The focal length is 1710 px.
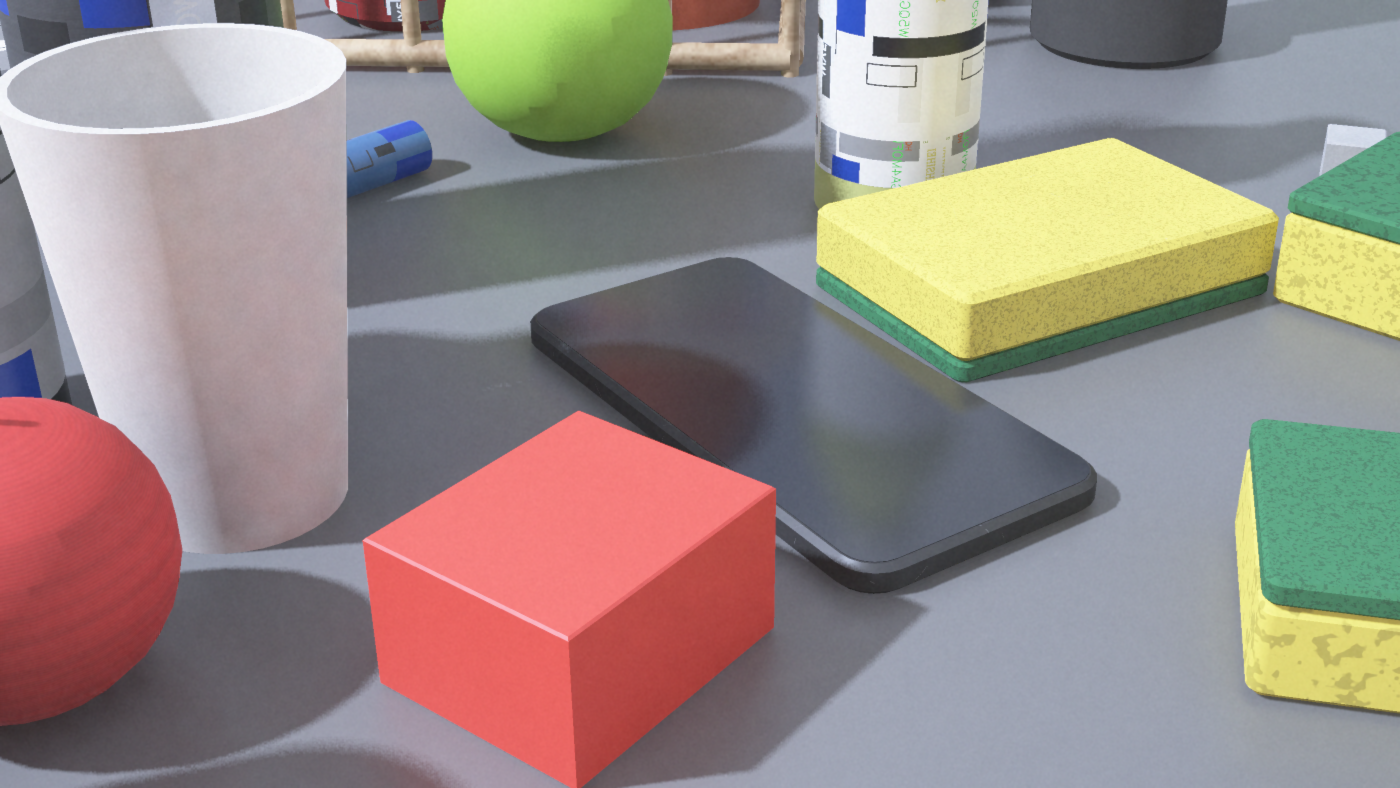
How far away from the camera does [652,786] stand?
324mm

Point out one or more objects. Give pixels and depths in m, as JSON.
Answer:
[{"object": "phone", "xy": [816, 420], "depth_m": 0.428}, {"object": "sponge", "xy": [1042, 255], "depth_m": 0.471}]

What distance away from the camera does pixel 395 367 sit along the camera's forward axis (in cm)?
47.3

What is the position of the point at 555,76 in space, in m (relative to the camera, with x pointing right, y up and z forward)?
(-0.049, 0.108, 0.582)

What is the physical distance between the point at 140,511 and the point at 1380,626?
240mm

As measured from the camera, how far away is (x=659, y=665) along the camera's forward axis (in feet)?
1.09

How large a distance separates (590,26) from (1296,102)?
27.7 cm

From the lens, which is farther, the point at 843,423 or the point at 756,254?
the point at 756,254

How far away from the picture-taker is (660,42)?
600 mm

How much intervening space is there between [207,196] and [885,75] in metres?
0.25

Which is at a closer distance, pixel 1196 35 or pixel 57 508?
pixel 57 508

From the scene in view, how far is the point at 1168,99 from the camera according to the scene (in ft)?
2.16

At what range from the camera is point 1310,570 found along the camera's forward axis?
0.33 metres

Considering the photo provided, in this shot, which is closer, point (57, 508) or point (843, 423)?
point (57, 508)

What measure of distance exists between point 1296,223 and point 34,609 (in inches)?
13.87

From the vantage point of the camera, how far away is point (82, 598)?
0.32 meters

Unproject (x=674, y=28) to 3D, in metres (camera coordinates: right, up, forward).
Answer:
(-0.011, 0.159, 0.742)

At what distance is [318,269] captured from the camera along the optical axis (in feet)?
1.22
